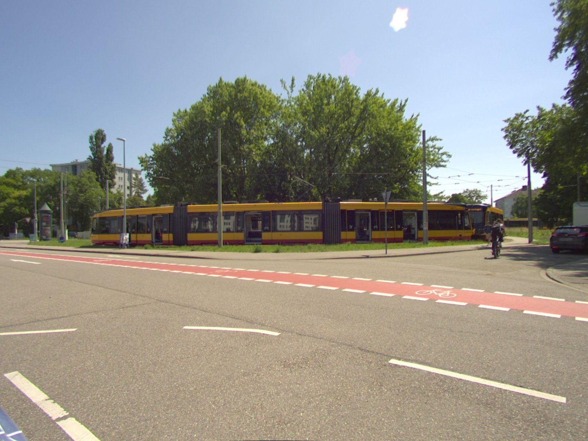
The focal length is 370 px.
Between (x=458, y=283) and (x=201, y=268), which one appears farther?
(x=201, y=268)

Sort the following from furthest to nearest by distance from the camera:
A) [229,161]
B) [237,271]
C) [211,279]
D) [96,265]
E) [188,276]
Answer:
[229,161], [96,265], [237,271], [188,276], [211,279]

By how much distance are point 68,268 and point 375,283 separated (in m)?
12.6

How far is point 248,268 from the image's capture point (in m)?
13.8

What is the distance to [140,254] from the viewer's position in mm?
24222

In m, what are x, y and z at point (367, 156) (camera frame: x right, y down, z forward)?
(8.55, -7.23, 43.27)

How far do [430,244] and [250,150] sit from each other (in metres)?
20.7

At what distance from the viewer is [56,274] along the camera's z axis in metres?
12.2

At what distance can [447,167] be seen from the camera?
42.8m

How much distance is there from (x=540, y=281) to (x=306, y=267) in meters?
7.26

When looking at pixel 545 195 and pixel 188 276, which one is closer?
pixel 188 276

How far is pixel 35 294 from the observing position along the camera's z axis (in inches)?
326

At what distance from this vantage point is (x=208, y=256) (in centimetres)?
2019

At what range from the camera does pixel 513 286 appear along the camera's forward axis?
9010 mm

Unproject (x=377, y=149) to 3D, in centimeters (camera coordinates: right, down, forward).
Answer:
(882, -734, 3912)

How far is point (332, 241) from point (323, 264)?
11.5 meters

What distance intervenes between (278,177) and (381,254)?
22944 mm

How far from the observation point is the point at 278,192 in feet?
139

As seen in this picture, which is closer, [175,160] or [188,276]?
[188,276]

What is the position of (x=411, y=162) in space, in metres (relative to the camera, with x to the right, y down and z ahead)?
(12.33, -5.96, 39.52)

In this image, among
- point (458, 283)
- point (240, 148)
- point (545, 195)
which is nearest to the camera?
point (458, 283)

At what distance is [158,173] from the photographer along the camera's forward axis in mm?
44463

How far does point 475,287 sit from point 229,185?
36.2 metres
